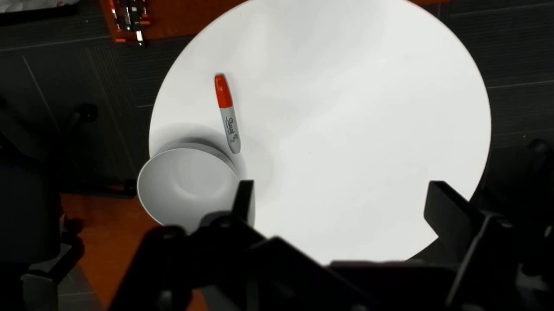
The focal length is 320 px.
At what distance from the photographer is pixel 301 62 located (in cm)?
49.2

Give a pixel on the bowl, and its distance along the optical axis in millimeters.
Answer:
[186,177], 585 millimeters

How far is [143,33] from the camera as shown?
1168 mm

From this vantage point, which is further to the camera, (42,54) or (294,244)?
(42,54)

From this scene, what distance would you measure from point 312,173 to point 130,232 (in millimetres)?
1347

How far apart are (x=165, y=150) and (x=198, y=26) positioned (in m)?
0.803

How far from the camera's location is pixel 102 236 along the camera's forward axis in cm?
161.7

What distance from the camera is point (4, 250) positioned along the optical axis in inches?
40.26

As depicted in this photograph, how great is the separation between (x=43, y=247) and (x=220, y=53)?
0.972m

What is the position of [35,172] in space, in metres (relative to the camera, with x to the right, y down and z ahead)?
(-0.721, 0.046, 0.937)

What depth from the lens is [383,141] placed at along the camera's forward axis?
56.0 cm

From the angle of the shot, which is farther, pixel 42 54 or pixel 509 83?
pixel 509 83

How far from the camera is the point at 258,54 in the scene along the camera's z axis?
1.589 feet

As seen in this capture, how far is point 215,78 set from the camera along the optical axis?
1.612ft

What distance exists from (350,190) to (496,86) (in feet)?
3.759

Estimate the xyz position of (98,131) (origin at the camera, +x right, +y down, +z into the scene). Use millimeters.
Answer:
(-774, -106, 1355)

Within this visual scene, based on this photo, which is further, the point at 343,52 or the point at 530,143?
the point at 530,143

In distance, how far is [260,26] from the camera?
0.466 meters

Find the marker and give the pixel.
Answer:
(228, 112)
